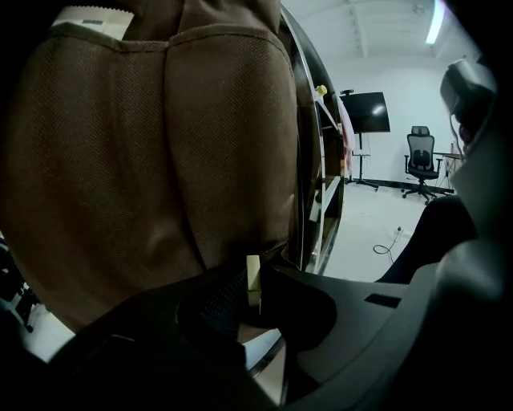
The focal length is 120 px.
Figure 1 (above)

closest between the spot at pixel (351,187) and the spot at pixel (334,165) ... spot at pixel (334,165)
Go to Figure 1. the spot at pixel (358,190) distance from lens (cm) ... 187.6
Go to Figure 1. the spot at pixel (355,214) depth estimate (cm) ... 119.0
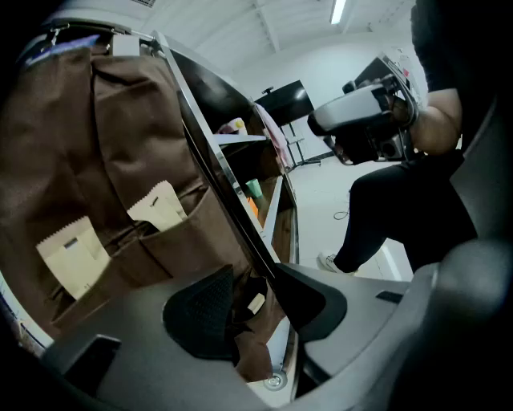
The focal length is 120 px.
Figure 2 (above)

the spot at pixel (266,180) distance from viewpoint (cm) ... 95.6
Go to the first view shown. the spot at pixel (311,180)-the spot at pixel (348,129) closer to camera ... spot at pixel (311,180)
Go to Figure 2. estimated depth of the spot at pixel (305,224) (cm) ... 109.9
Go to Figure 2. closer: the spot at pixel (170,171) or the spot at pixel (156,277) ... spot at pixel (156,277)
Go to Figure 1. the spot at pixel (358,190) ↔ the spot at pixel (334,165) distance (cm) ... 180.3
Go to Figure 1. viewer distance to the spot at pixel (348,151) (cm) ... 78.5
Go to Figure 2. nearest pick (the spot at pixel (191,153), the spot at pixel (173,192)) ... spot at pixel (173,192)
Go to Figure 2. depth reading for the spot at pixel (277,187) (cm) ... 74.2
